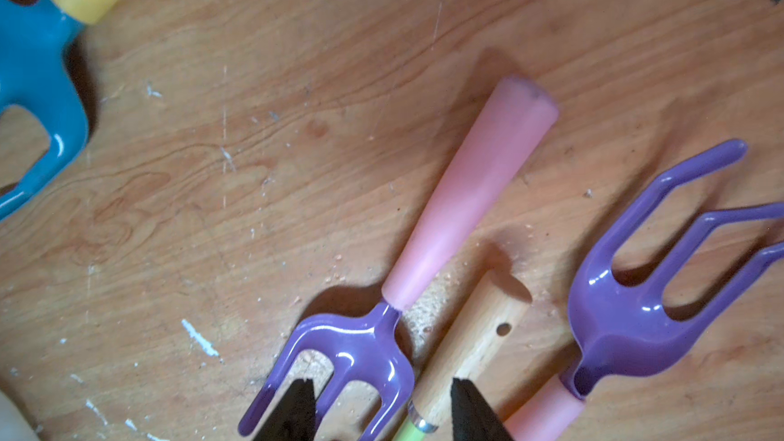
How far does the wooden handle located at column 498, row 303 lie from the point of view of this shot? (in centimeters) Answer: Roughly 13.1 centimeters.
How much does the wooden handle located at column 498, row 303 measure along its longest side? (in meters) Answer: Roughly 0.083 meters.
